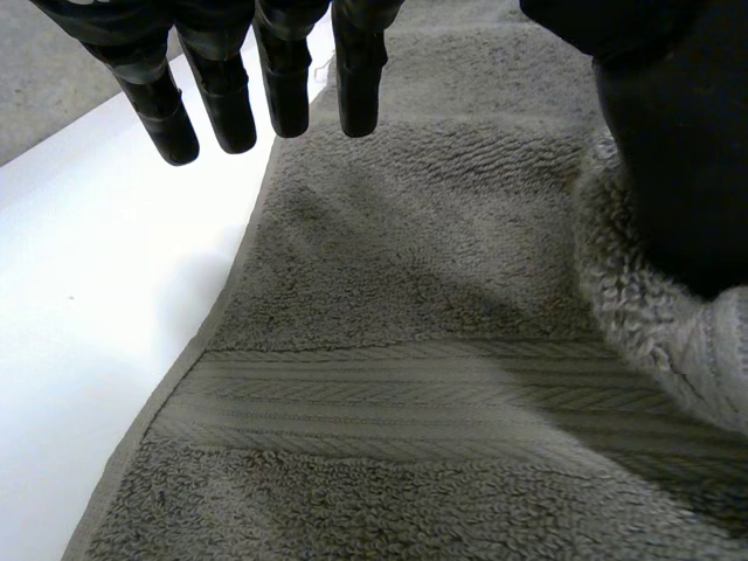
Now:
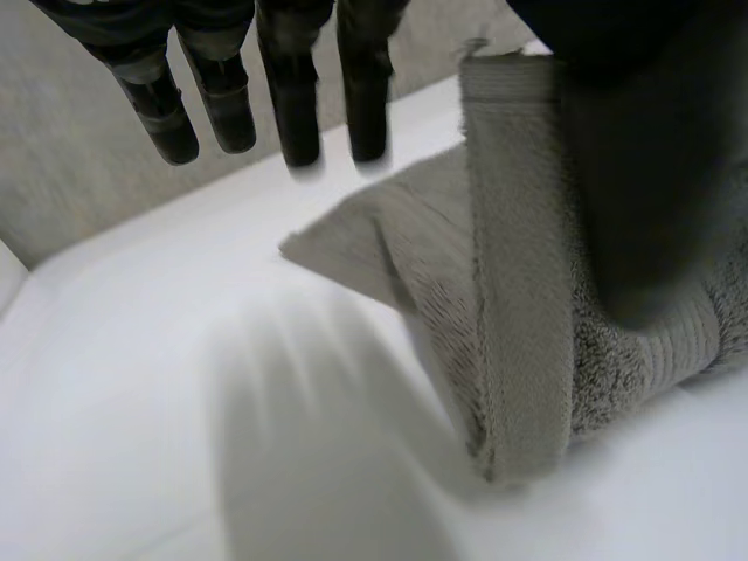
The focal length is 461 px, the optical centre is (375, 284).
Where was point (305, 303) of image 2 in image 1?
[16, 394]
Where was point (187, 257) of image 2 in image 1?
out of view
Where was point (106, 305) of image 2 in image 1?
out of view
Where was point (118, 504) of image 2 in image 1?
out of view
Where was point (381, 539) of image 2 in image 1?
out of view
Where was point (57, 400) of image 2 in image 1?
out of view
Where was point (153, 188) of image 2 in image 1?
out of view
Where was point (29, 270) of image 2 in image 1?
out of view
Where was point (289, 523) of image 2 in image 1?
out of view
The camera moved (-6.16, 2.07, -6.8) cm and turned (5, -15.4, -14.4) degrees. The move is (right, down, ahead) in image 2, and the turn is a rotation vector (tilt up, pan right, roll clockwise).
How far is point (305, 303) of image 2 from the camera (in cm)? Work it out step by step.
Match in image 1: (16, 394)
Lens distortion: small
With the camera's turn undone = (16, 394) rotated by (-5, 15.4, 14.4) degrees = (162, 350)
Disparity in x = 162 − 305 = -143 px
Pixels from centre = 162 − 375 = -213 px
Depth = (focal length × move right − pixels from centre × move ahead) ÷ disparity = (461 × (-6.16) − (-213) × (-6.8)) ÷ (-143) = (-2839.76 − 1448.4) ÷ (-143) = -4288.16 ÷ (-143) = 30.0 cm
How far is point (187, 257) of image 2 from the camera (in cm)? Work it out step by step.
Match in image 1: out of view, so can't triangulate
Depth by eye ≈ 42.6 cm
